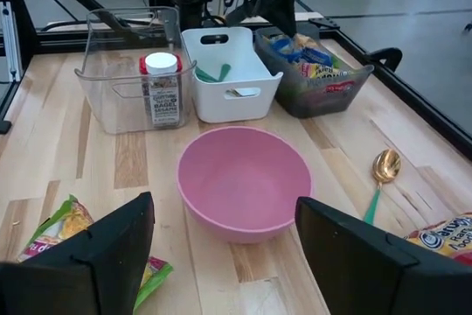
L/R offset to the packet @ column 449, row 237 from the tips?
right by 25.7 centimeters

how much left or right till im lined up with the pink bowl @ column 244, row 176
right by 4.6 centimeters

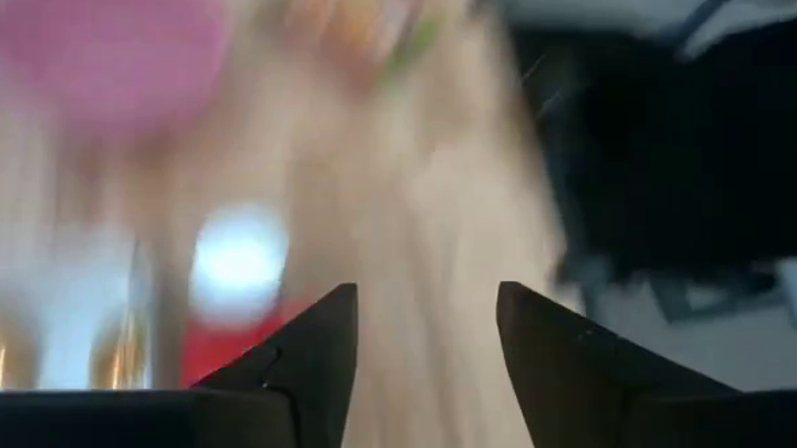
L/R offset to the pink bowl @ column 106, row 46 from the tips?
left by 23.2 centimeters

